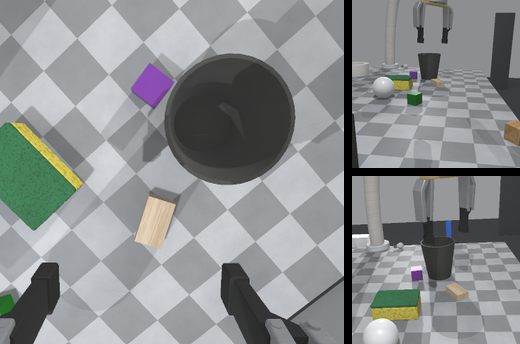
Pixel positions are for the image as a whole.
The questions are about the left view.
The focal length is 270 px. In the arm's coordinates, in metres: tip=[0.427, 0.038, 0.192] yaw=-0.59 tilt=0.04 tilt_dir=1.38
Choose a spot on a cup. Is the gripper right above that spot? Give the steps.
Cup: at (230, 119)
Spot straight below the gripper: (142, 209)
Offset right in the image ≈ 0.090 m
Offset up in the image ≈ 0.099 m
Image right, in the arm's axes = (cos(yaw), sin(yaw)) = (cos(-0.59), sin(-0.59)) = (0.831, -0.556)
Image up, in the arm's axes = (-sin(yaw), cos(yaw)) = (0.556, 0.831)
Move = offset right · image right + offset up · image up = 0.090 · (0.831, -0.556) + 0.099 · (0.556, 0.831) = (0.130, 0.032) m
Goal = tip + move = (0.427, 0.038) + (0.130, 0.032) = (0.557, 0.070) m
Distance to move = √(0.130² + 0.032²) = 0.134 m
Lined up (within 0.02 m)? 0.134 ≥ 0.02, so no
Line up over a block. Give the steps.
Block: at (154, 220)
Spot straight below the gripper: (142, 209)
Offset right in the image ≈ 0.013 m
Offset up in the image ≈ -0.007 m
Image right, in the arm's axes = (cos(yaw), sin(yaw)) = (cos(-0.59), sin(-0.59)) = (0.831, -0.556)
Image up, in the arm's axes = (-sin(yaw), cos(yaw)) = (0.556, 0.831)
Move = offset right · image right + offset up · image up = 0.013 · (0.831, -0.556) + (-0.007) · (0.556, 0.831) = (0.007, -0.013) m
Goal = tip + move = (0.427, 0.038) + (0.007, -0.013) = (0.434, 0.025) m
Distance to move = √(0.007² + (-0.013)²) = 0.015 m
Lined up to begin with (within 0.02 m)? 0.015 < 0.02, so yes
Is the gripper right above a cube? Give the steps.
Cube: at (152, 86)
Spot straight below the gripper: (142, 209)
Offset right in the image ≈ 0.009 m
Offset up in the image ≈ 0.129 m
Image right, in the arm's axes = (cos(yaw), sin(yaw)) = (cos(-0.59), sin(-0.59)) = (0.831, -0.556)
Image up, in the arm's axes = (-sin(yaw), cos(yaw)) = (0.556, 0.831)
Move = offset right · image right + offset up · image up = 0.009 · (0.831, -0.556) + 0.129 · (0.556, 0.831) = (0.079, 0.102) m
Goal = tip + move = (0.427, 0.038) + (0.079, 0.102) = (0.506, 0.140) m
Distance to move = √(0.079² + 0.102²) = 0.129 m
Lined up (within 0.02 m)? 0.129 ≥ 0.02, so no
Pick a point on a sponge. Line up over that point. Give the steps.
Sponge: at (24, 173)
Spot straight below the gripper: (142, 209)
Offset right in the image ≈ -0.114 m
Offset up in the image ≈ 0.046 m
Image right, in the arm's axes = (cos(yaw), sin(yaw)) = (cos(-0.59), sin(-0.59)) = (0.831, -0.556)
Image up, in the arm's axes = (-sin(yaw), cos(yaw)) = (0.556, 0.831)
Move = offset right · image right + offset up · image up = -0.114 · (0.831, -0.556) + 0.046 · (0.556, 0.831) = (-0.069, 0.102) m
Goal = tip + move = (0.427, 0.038) + (-0.069, 0.102) = (0.358, 0.140) m
Distance to move = √((-0.069)² + 0.102²) = 0.123 m
Lined up to begin with (within 0.02 m)? 0.123 ≥ 0.02, so no
